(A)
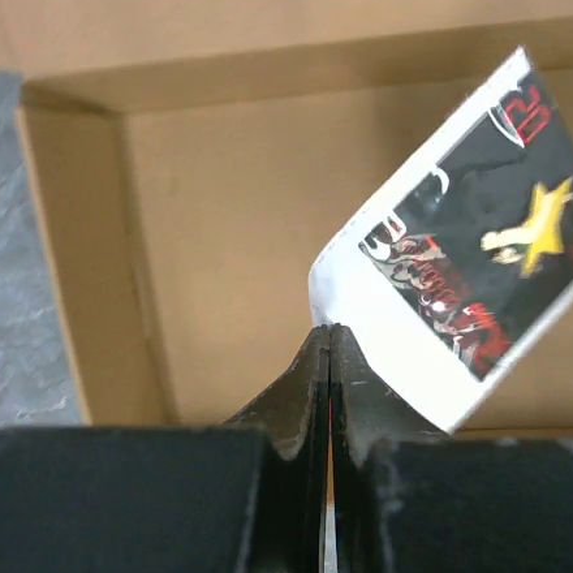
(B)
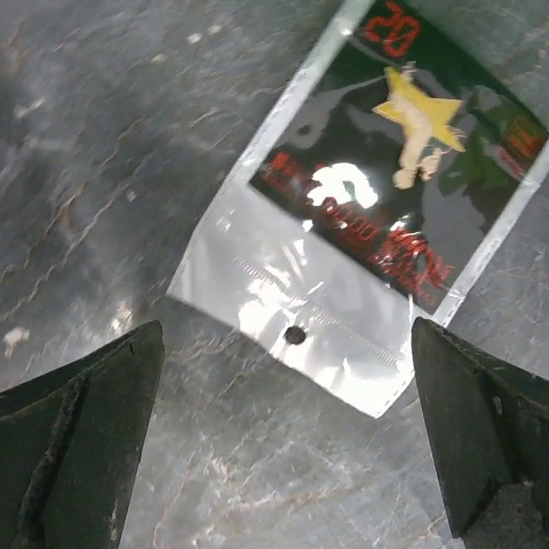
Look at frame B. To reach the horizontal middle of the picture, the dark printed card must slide left.
